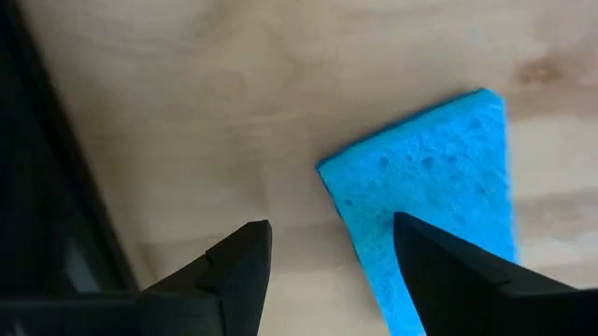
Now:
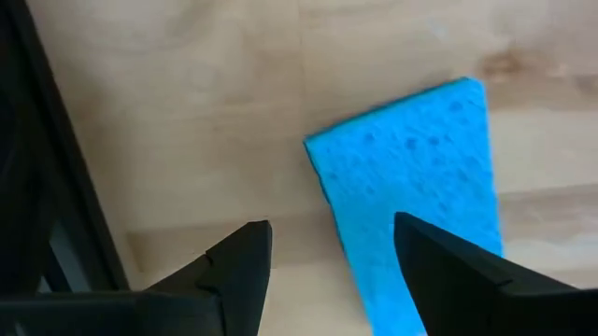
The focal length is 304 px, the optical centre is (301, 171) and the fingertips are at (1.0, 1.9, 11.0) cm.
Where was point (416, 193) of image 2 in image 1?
[431, 208]
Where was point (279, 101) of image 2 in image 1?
[303, 113]
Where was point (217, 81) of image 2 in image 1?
[240, 90]
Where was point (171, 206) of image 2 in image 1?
[184, 218]
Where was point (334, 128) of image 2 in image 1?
[345, 151]
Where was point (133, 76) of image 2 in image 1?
[148, 83]
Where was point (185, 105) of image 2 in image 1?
[202, 113]
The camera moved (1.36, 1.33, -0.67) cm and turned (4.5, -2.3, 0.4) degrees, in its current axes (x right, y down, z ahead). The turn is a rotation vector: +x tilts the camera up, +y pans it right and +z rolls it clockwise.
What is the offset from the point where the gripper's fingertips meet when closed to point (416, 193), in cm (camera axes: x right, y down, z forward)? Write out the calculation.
Same point in image 1: (431, 208)
Lens distortion: small
Corrected for the turn = (431, 208) rotated by (-4.5, 2.3, -0.4) degrees = (448, 232)
Disparity in y = 232 - 193 = 39 px
Pixels from centre = 232 - 171 = 61 px
Depth = (focal length * move down - pixels from centre * move ahead) / disparity = (304 * 1.33 - 61 * (-0.67)) / 39 = (404.32 - (-40.87)) / 39 = 445.19 / 39 = 11.4 cm
Right of the camera = (x - centre x) * depth / focal length = (416 - 301) * 11.4 / 304 = 4.3 cm
Down from the camera = (y - centre y) * depth / focal length = (193 - 171) * 11.4 / 304 = 0.8 cm
Offset = (right, down, depth) - fingertips = (4.3, 0.8, 11.4) - (1.0, 1.9, 11.0) = (3.3, -1.1, 0.4) cm
Between the fingers? maybe
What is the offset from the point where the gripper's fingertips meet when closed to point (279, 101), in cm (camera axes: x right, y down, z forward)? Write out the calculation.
Same point in image 1: (303, 113)
Lens distortion: small
Corrected for the turn = (303, 113) rotated by (-4.5, 2.3, -0.4) degrees = (315, 137)
Disparity in x = 315 - 279 = 36 px
Pixels from centre = 315 - 301 = 14 px
Depth = (focal length * move right - pixels from centre * move ahead) / disparity = (304 * 1.36 - 14 * (-0.67)) / 36 = (413.44 - (-9.38)) / 36 = 422.82 / 36 = 11.7 cm
Right of the camera = (x - centre x) * depth / focal length = (279 - 301) * 11.7 / 304 = -0.8 cm
Down from the camera = (y - centre y) * depth / focal length = (101 - 171) * 11.7 / 304 = -2.7 cm
Offset = (right, down, depth) - fingertips = (-0.8, -2.7, 11.7) - (1.0, 1.9, 11.0) = (-1.8, -4.6, 0.7) cm
Between the fingers? no
